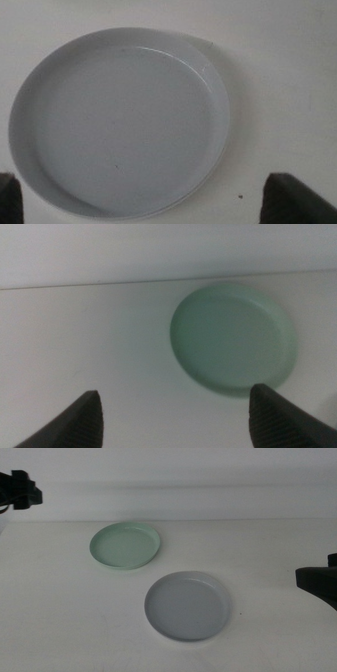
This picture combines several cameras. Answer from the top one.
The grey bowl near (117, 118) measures 0.19 m across.
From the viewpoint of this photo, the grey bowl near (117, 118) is 0.46 m away.
